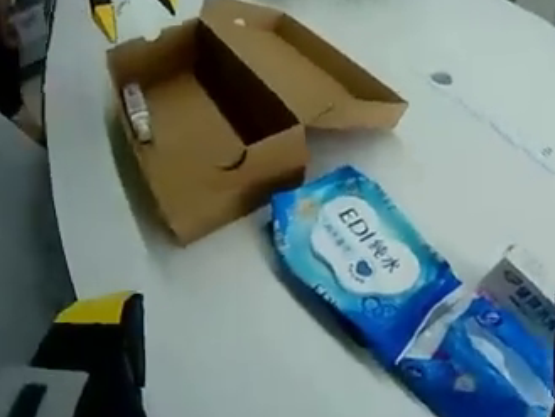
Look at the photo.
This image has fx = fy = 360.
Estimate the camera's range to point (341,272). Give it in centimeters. 29.6
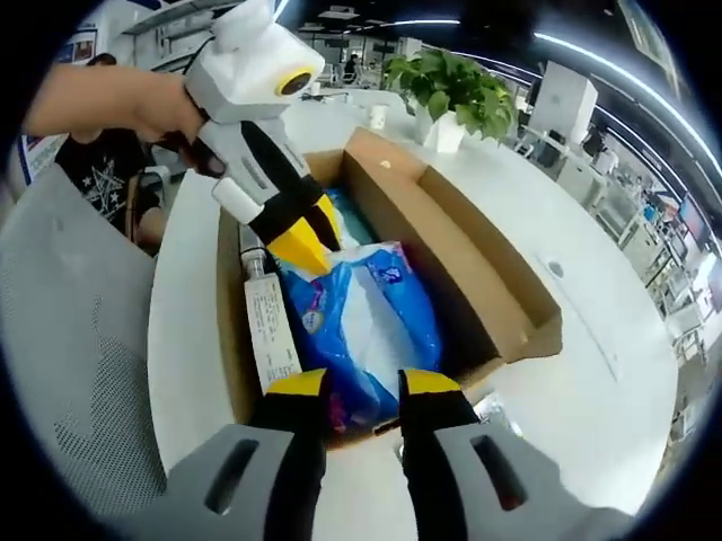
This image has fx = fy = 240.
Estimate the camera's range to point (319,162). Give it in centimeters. 28.2
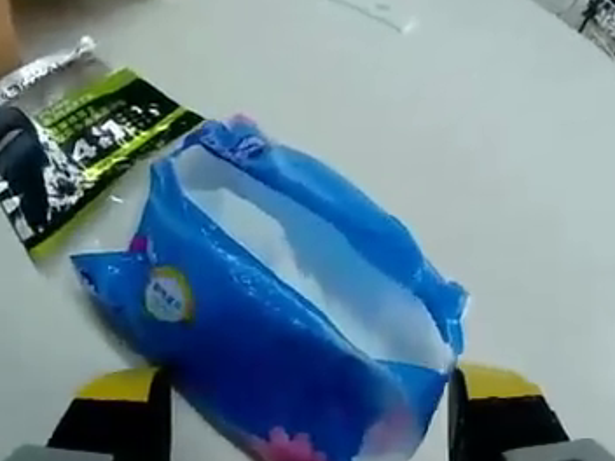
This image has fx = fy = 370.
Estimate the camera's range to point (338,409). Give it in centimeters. 9.0
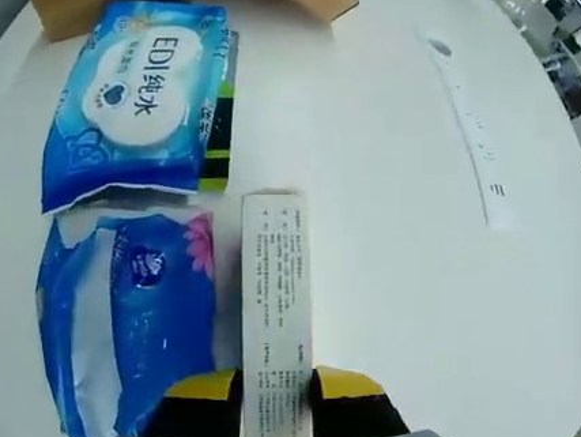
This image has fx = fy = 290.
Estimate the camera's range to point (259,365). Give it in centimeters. 9.8
